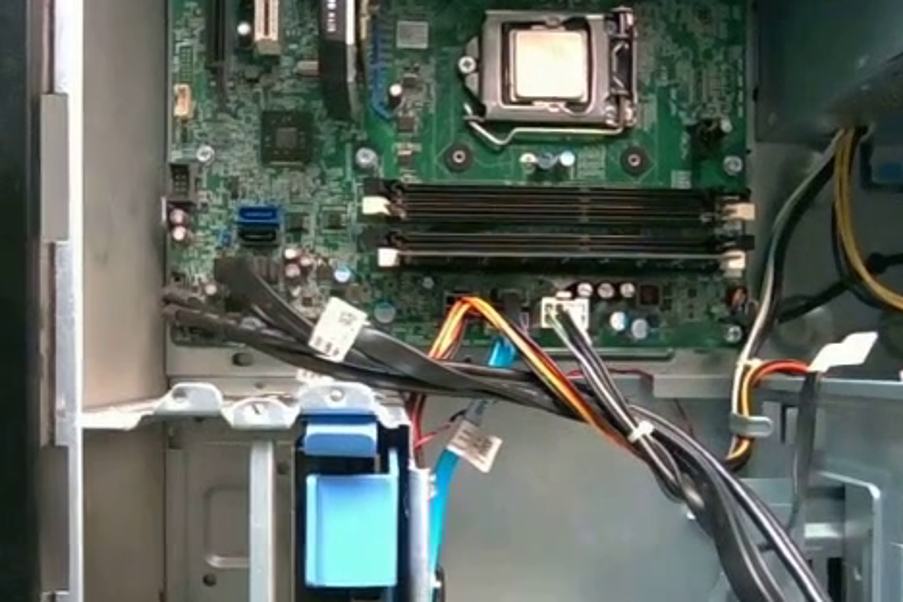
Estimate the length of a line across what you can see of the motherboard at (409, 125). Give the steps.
Physical size ≈ 24.2 cm
Opposite edges: (172, 125), (745, 125)
Size in pixels = 745 − 172 = 573 px
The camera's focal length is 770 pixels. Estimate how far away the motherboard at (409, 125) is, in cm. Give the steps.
Distance = focal length × physical size ÷ size in pixels = 770 × 24.2 ÷ 573 = 32.5 cm
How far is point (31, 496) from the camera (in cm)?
15.8
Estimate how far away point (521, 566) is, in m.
0.340
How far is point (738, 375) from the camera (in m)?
0.313
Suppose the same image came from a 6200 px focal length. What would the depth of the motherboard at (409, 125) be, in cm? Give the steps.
Distance = focal length × physical size ÷ size in pixels = 6200 × 24.2 ÷ 573 = 261.8 cm
